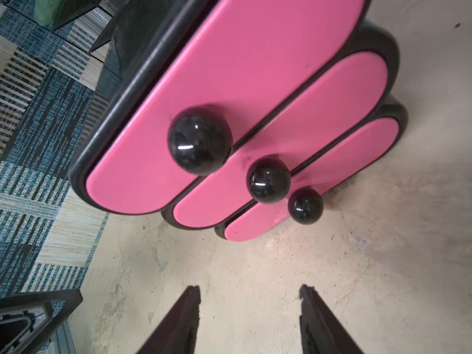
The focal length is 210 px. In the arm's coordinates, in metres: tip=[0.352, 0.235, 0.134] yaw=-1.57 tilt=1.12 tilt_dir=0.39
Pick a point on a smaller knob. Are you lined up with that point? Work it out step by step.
Smaller knob: at (306, 204)
Spot straight below the gripper: (336, 305)
Offset right in the picture ≈ 0.006 m (measured parallel to the ground, though from here the point appears left of the landing spot)
Offset up in the picture ≈ 0.068 m
Picture right, in the arm's axes = (cos(yaw), sin(yaw)) = (cos(-1.57), sin(-1.57)) = (0.001, -1.000)
Picture up, in the arm's axes = (-sin(yaw), cos(yaw)) = (1.000, 0.001)
Move = offset right × picture right + offset up × picture up = 0.006 × (0.001, -1.000) + 0.068 × (1.000, 0.001) = (0.068, -0.006) m
Goal = tip + move = (0.352, 0.235) + (0.068, -0.006) = (0.420, 0.229) m
Distance to move = √(0.068² + (-0.006)²) = 0.068 m
Lined up (within 0.02 m)? 0.068 ≥ 0.02, so no
